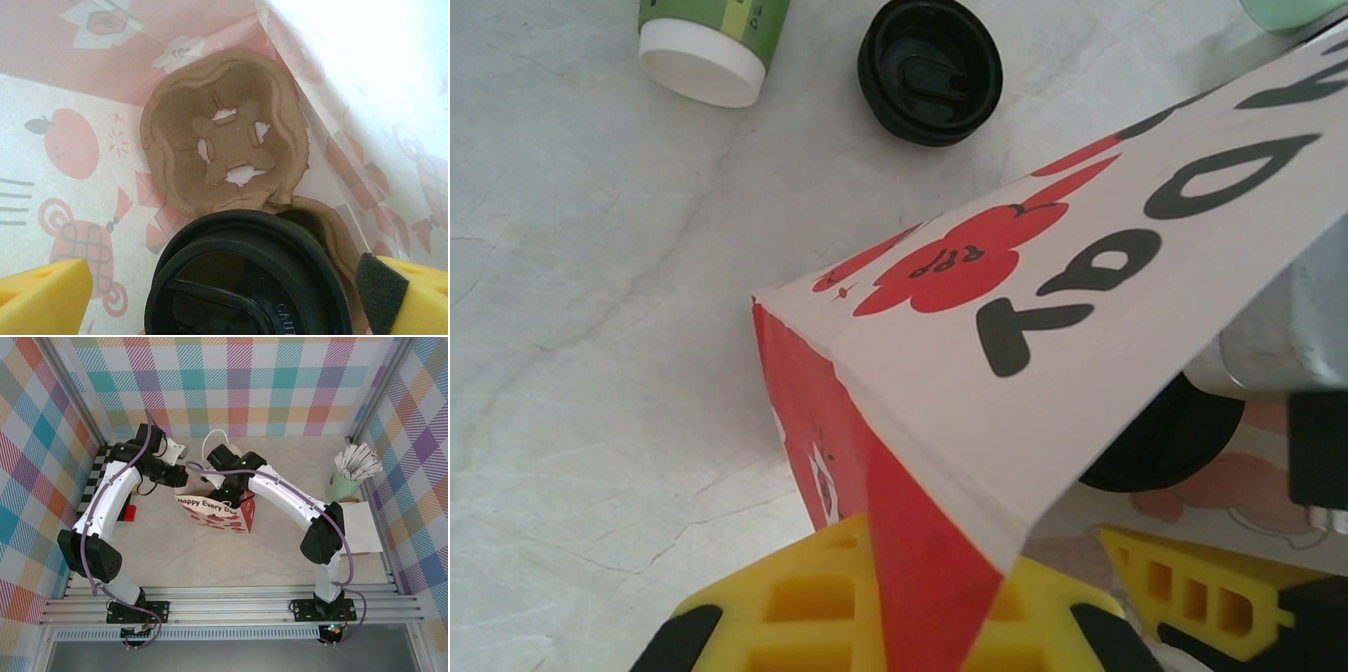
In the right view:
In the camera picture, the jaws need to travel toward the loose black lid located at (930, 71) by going up.
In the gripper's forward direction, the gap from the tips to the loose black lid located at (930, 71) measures 13 in.
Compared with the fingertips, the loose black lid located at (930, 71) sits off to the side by 1 in to the right.
